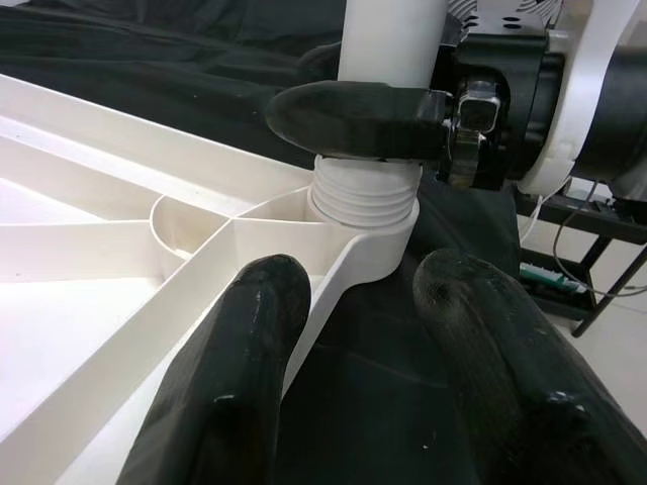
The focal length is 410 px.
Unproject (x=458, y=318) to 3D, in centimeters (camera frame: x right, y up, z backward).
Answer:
(2.4, -1.4, -7.6)

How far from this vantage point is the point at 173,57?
45.6 cm

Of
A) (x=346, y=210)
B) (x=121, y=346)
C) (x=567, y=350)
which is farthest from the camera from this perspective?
(x=346, y=210)

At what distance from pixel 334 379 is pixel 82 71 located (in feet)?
1.342

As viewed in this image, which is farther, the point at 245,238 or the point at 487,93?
the point at 245,238

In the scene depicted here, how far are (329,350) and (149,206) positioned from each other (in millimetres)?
109

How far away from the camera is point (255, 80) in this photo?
16.62 inches

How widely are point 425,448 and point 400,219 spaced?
9.0 centimetres

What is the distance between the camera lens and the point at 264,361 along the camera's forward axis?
0.204 feet

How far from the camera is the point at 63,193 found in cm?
21.2

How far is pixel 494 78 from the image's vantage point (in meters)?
0.133

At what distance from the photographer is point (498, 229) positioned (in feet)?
0.845

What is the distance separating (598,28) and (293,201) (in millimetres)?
127

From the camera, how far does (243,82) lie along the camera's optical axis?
0.414m

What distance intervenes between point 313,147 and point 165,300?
7.8 cm

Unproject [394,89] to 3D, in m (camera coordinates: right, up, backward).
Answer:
(0.022, 0.050, -0.134)

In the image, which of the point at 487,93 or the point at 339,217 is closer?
the point at 487,93

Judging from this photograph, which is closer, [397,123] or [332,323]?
[397,123]

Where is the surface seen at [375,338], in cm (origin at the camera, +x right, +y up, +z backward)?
(2.1, -4.2, -17.4)

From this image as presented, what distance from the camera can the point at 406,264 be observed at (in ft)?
0.701

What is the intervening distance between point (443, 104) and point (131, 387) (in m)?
0.138

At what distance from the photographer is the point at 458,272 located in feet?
0.270

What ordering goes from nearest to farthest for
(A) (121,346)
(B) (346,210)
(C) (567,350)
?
1. (C) (567,350)
2. (A) (121,346)
3. (B) (346,210)
